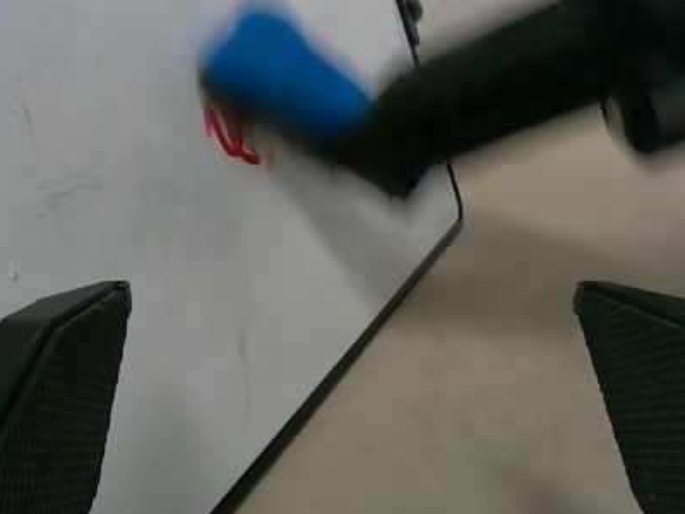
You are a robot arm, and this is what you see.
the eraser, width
~0.9 inches
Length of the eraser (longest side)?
~1.6 inches
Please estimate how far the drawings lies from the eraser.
~0.9 inches
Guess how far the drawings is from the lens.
~7.0 inches
